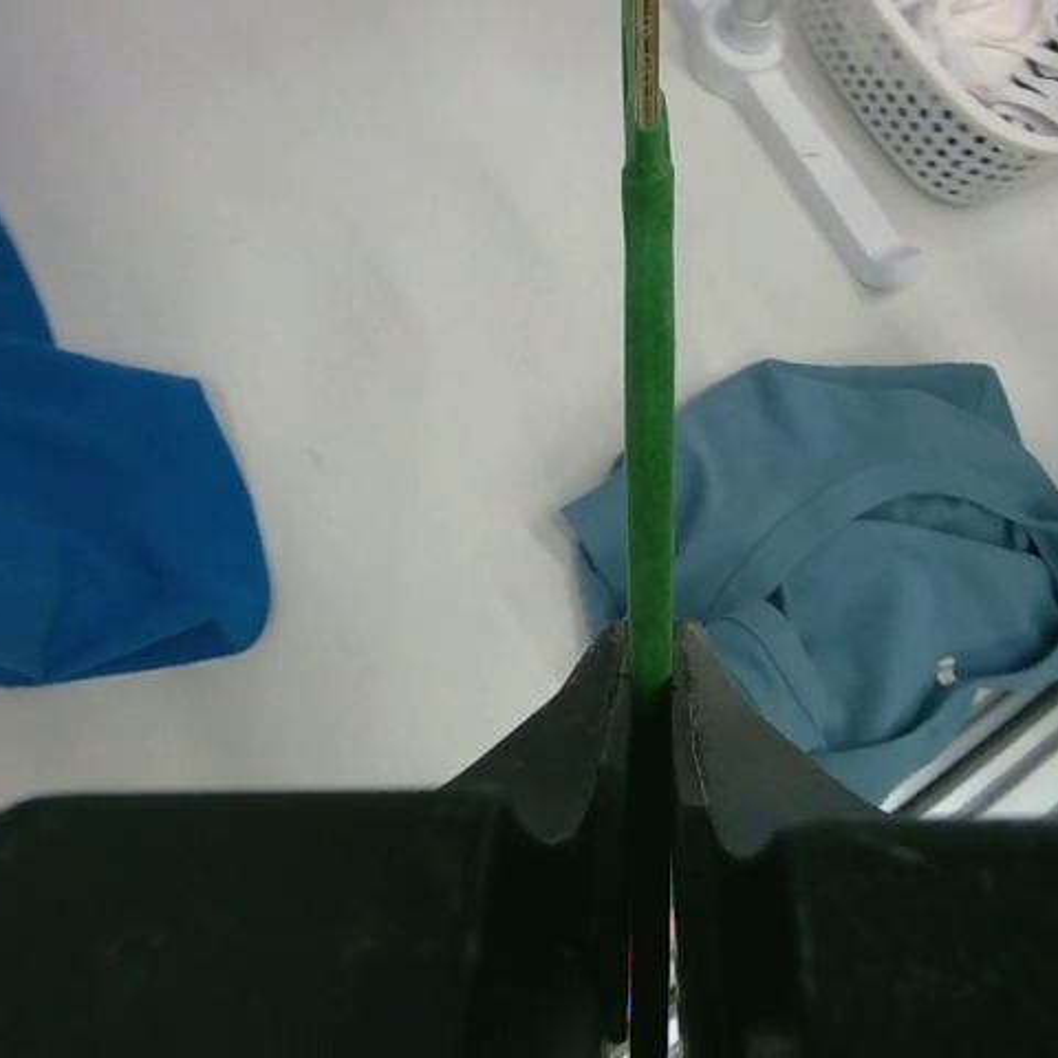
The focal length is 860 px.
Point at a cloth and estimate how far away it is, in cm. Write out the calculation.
Position in the image: (882, 552)
Endpoints: (742, 373), (993, 686)
Size in pixels = √((993 − 742)² + (686 − 373)²) = 401 px
True size ≈ 21.2 cm
Distance = focal length × true size ÷ size in pixels = 860 × 21.2 ÷ 401 = 45.5 cm
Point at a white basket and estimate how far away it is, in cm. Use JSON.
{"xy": [955, 148], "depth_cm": 50.5}
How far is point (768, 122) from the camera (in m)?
0.524
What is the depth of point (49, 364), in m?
0.379
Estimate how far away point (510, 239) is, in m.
0.469
